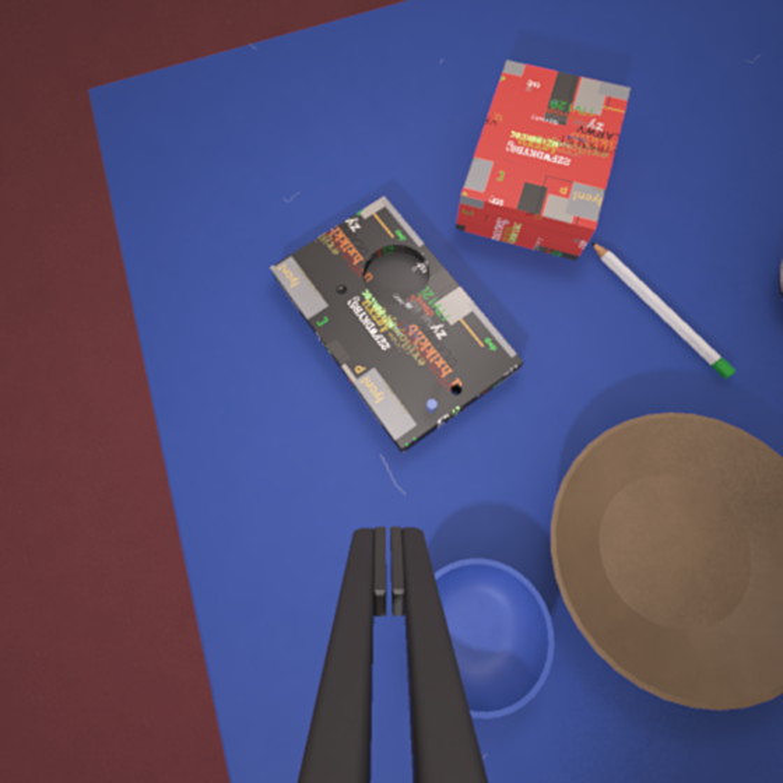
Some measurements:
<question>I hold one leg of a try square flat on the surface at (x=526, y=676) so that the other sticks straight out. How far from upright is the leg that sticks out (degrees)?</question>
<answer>61</answer>
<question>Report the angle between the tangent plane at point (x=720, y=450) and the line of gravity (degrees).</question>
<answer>54</answer>
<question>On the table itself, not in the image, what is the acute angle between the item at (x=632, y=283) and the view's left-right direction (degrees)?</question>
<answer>52</answer>
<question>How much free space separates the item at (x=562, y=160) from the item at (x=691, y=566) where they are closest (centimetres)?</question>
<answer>12</answer>
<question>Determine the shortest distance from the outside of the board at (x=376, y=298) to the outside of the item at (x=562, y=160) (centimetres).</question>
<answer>3</answer>
